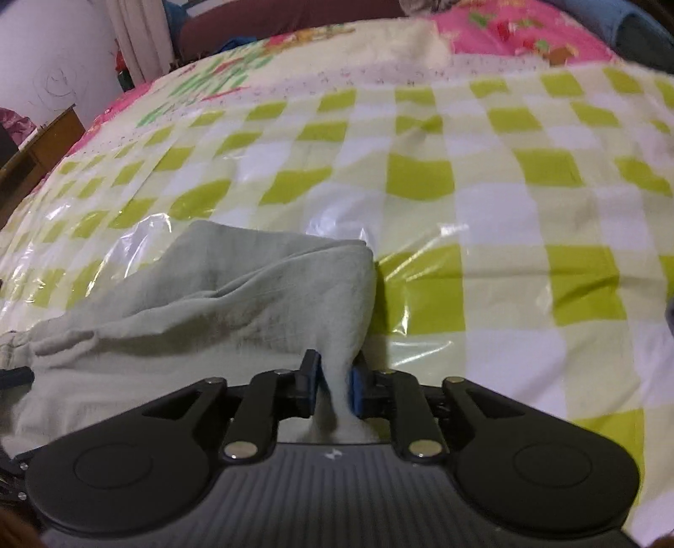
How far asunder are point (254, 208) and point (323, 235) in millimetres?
76

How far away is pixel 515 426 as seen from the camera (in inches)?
2.29

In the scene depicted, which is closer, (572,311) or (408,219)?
(572,311)

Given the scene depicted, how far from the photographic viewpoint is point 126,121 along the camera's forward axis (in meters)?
0.651

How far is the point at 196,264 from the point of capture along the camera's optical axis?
0.172 metres

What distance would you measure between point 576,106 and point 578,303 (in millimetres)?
273

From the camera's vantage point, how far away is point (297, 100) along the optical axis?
0.418m

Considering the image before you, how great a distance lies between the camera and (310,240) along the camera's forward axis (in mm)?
171

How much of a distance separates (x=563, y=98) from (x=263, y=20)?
2.053 meters

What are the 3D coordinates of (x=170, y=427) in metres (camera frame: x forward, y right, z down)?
(0.059, -0.037, 0.032)

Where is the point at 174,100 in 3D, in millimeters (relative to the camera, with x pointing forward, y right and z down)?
(610, -401, -465)

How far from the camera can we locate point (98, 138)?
624mm

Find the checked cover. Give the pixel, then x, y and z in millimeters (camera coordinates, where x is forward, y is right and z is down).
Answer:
(484,202), at (188, 100, -56)

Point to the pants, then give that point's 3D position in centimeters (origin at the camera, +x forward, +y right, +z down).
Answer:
(231,295), at (15.6, -5.3, 0.5)

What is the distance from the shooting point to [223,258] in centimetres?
17.0

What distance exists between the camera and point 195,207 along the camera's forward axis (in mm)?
285

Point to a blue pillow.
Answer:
(610, 25)

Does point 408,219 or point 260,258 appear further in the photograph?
point 408,219

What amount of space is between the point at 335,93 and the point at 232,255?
36.0 cm

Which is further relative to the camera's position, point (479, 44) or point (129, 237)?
point (479, 44)
